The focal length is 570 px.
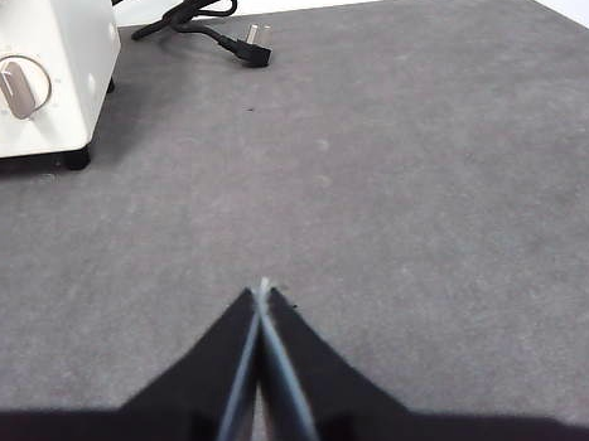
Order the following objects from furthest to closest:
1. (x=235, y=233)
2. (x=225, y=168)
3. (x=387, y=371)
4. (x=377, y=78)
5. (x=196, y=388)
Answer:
(x=377, y=78)
(x=225, y=168)
(x=235, y=233)
(x=387, y=371)
(x=196, y=388)

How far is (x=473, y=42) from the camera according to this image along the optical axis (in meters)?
0.600

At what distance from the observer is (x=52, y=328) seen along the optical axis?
28.8 centimetres

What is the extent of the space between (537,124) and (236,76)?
0.904ft

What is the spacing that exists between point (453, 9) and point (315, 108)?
313 millimetres

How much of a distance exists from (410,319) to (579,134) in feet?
0.788

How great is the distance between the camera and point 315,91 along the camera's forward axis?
0.517m

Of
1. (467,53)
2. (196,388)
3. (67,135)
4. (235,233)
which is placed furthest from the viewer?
(467,53)

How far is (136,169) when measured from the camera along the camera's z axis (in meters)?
0.414

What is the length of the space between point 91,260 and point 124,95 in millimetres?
245

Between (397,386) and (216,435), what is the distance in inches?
7.80

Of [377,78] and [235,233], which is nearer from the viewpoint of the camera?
[235,233]

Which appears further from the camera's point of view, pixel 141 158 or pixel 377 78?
pixel 377 78

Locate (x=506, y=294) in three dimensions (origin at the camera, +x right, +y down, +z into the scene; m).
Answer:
(0.109, 0.038, 0.303)

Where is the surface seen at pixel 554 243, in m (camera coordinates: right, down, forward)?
(0.147, 0.013, 0.333)

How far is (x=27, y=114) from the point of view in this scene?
0.349 meters

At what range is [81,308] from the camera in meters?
0.300

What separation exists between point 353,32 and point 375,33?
0.025 meters

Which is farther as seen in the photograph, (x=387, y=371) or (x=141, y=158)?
(x=141, y=158)

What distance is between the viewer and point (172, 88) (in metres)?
0.534

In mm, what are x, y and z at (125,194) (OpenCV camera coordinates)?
(-117, -18, 387)

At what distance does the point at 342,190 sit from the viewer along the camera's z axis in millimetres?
383

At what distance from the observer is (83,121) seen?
377mm
